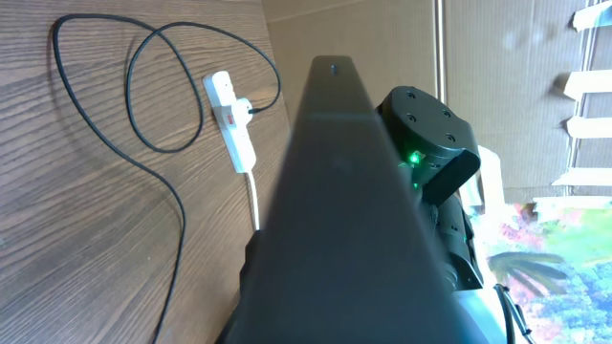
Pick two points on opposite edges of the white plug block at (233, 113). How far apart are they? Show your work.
True size: about 20.4 cm
Edges: (218, 72), (253, 165)
Size in the image = sqrt((253 - 218)^2 + (165 - 72)^2) = 99 px
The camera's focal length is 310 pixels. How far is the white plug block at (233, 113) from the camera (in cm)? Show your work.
Depth = focal length * true size / size in the image = 310 * 20.4 / 99 = 63.9 cm
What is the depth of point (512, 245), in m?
0.938
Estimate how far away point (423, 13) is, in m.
0.756
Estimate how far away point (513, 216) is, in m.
0.897
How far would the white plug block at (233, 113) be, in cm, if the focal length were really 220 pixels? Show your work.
Depth = focal length * true size / size in the image = 220 * 20.4 / 99 = 45.3 cm
